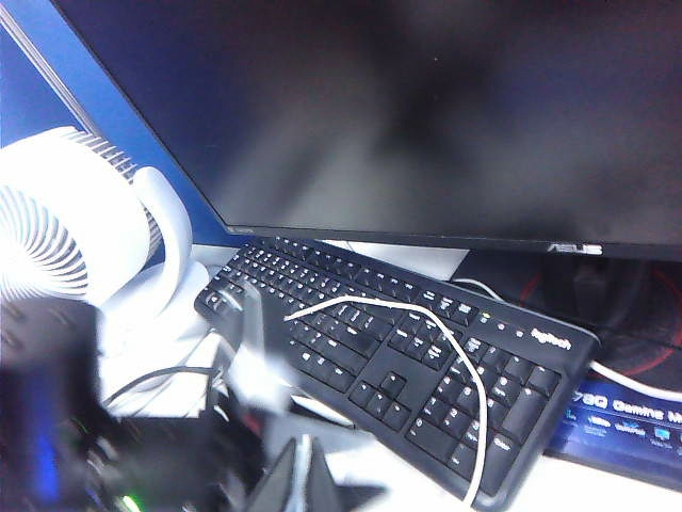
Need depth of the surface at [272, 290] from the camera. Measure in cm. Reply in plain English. Somewhere near 55.8cm.
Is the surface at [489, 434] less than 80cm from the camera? yes
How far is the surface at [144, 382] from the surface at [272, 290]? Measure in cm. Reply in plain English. About 20.8cm apart.
